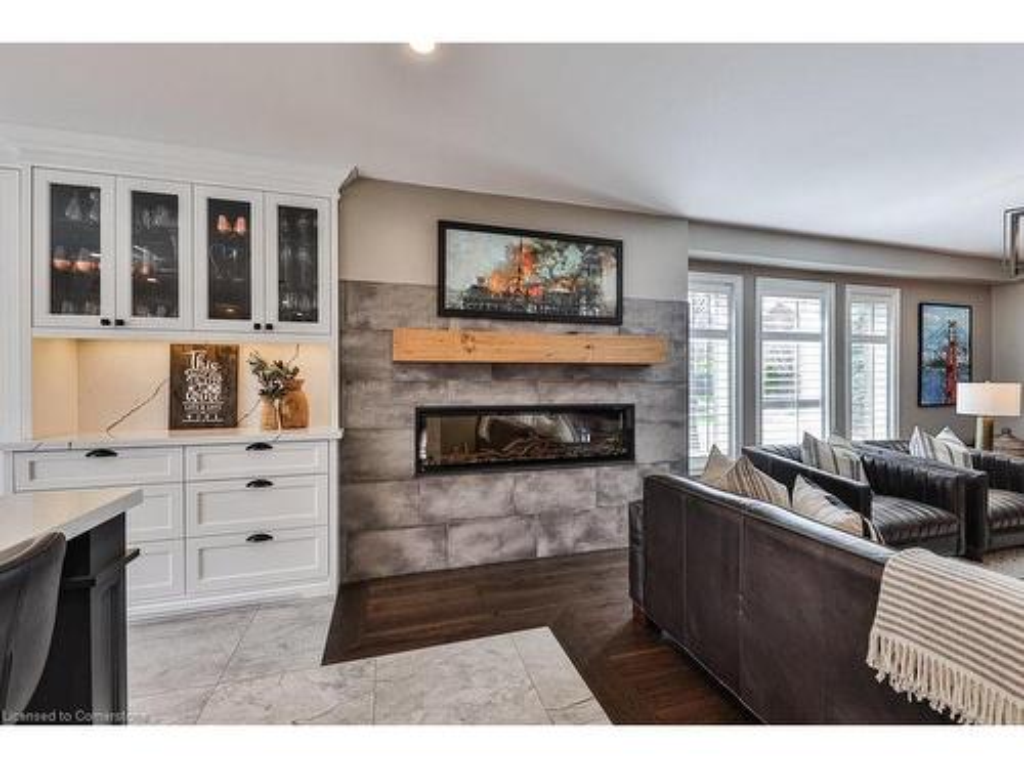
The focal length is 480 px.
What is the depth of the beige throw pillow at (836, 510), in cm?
174.7
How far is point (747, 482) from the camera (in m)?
1.981
